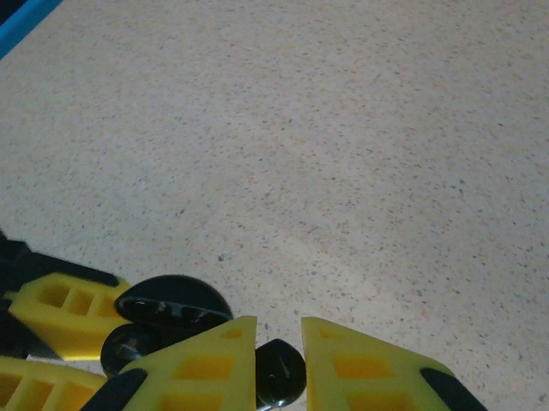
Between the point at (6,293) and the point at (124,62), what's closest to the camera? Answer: the point at (6,293)
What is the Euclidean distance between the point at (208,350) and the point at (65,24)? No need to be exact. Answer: about 58 centimeters
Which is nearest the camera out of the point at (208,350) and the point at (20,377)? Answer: the point at (208,350)
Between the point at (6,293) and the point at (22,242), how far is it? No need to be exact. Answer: about 4 centimeters
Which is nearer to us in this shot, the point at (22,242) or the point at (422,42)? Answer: the point at (22,242)
